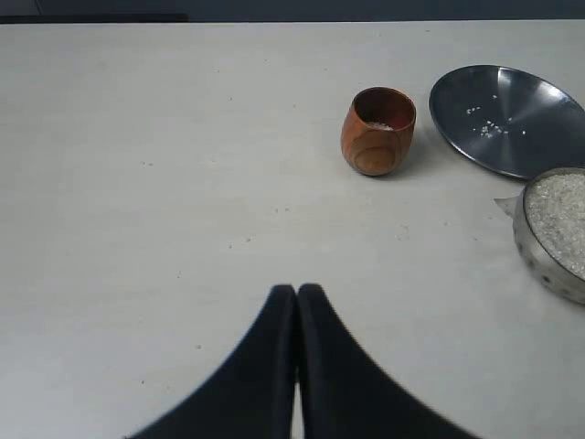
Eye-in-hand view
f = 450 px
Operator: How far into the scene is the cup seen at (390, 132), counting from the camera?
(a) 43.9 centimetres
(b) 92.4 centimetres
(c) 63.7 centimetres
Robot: (a)
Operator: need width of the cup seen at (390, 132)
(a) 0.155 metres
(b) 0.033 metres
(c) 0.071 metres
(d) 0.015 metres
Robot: (c)
